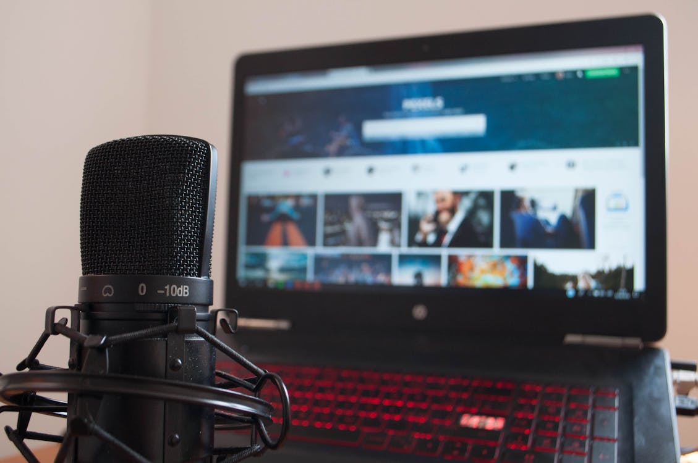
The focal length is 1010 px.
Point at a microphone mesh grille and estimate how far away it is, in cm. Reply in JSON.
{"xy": [144, 206], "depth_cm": 49.8}
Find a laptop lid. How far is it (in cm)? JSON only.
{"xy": [455, 183], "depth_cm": 81.4}
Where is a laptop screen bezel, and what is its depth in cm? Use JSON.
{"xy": [472, 301], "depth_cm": 80.0}
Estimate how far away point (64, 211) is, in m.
0.865
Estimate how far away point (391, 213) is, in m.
0.829
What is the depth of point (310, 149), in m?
0.862
